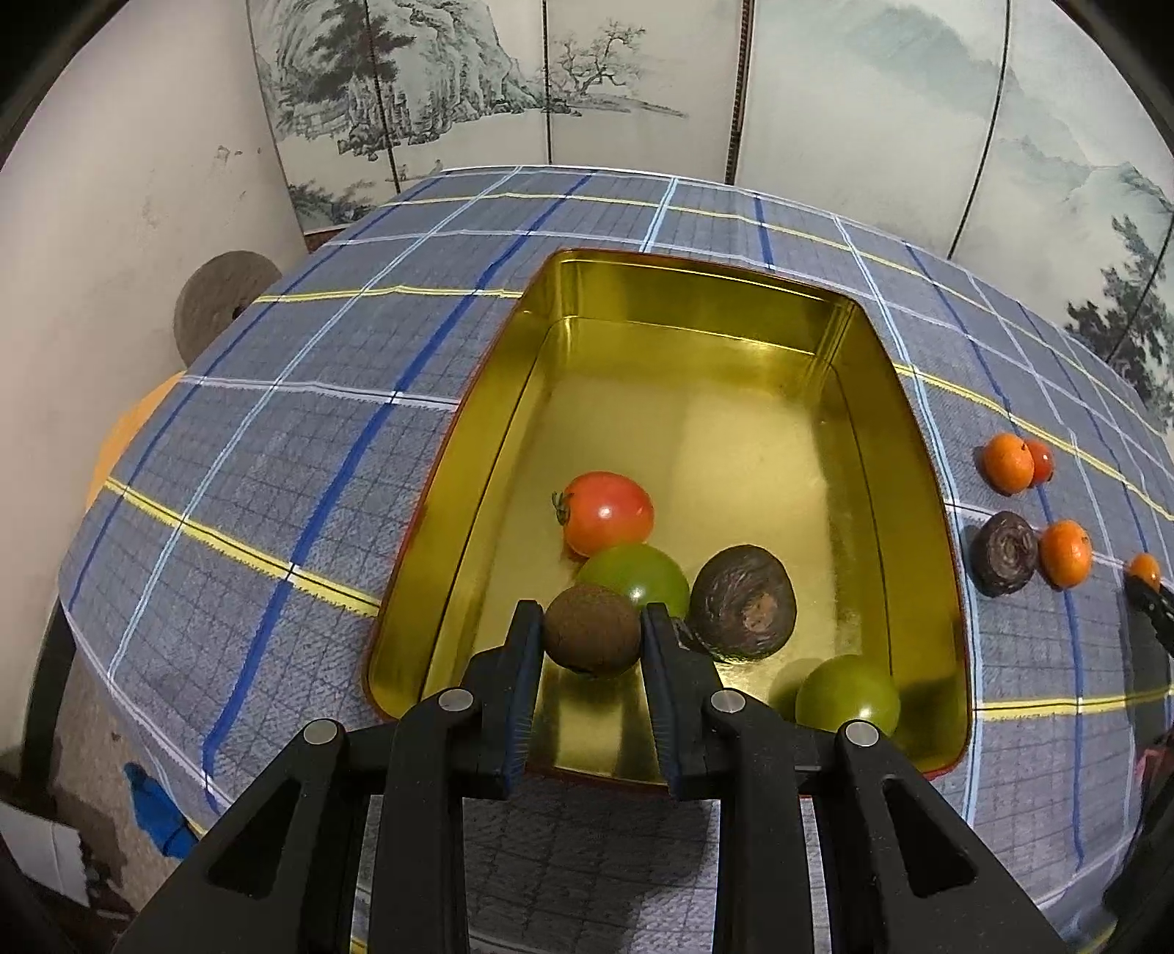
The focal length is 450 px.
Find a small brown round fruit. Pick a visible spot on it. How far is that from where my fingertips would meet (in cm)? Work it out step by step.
Where the fingertips would meet: pixel (587, 614), depth ≈ 13.1 cm
Small brown round fruit: pixel (591, 628), depth ≈ 10.5 cm
Forward = object depth − fingertip depth = 10.5 − 13.1 = -2.6 cm
Right of the fingertips ≈ 0.1 cm
Down from the fingertips ≈ -0.3 cm
Total distance = √(forward² + right² + down²) = √((-2.6)² + 0.1² + (-0.3)²) = 2.6 cm
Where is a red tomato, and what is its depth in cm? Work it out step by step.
Location: (610, 512)
Edge pixels: (562, 523), (649, 497)
Span in the image = √((649 − 562)² + (523 − 497)²) = 91 px
Actual span ≈ 3.3 cm
Distance from the camera = focal length × actual span / span in the image = 450 × 3.3 / 91 = 16.3 cm
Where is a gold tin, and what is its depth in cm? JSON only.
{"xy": [470, 412], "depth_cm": 15.7}
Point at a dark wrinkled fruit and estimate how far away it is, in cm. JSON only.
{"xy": [743, 604], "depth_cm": 13.5}
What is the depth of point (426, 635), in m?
0.141
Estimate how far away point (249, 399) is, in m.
0.236
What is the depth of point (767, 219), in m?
0.389
